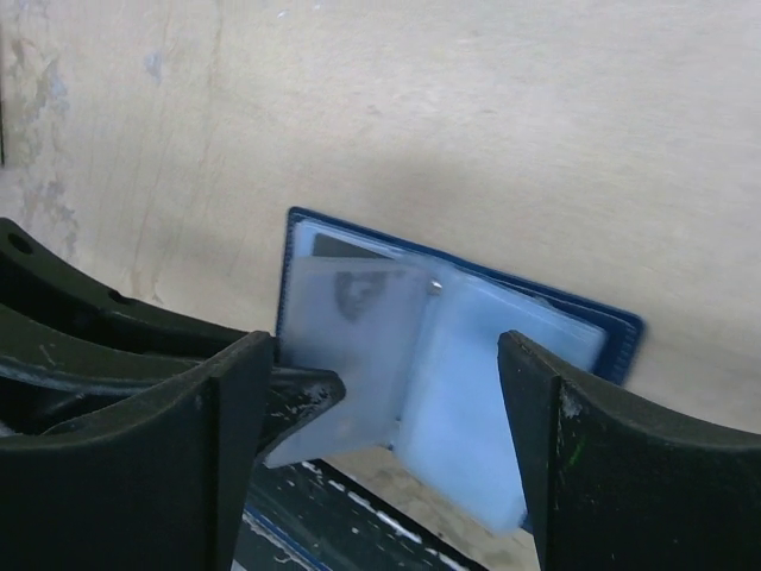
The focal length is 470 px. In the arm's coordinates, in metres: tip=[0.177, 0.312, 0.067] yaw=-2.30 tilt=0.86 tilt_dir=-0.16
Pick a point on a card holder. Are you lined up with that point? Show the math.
Card holder: pixel (387, 312)
Where the gripper would land if lowered vertically: (447, 311)
Gap right in the image ≈ -0.020 m
Gap up in the image ≈ 0.000 m
Image right, in the arm's axes = (cos(yaw), sin(yaw)) = (cos(-2.30), sin(-2.30)) = (-0.666, -0.746)
Image up, in the arm's axes = (-sin(yaw), cos(yaw)) = (0.746, -0.666)
Move = gap right · image right + gap up · image up = -0.020 · (-0.666, -0.746) + 0.000 · (0.746, -0.666) = (0.013, 0.015) m
New position = tip + move = (0.177, 0.312) + (0.013, 0.015) = (0.190, 0.327) m
Distance to move = √(0.013² + 0.015²) = 0.01985 m
Lined up (within 0.02 m)? 0.01985 < 0.02, so yes
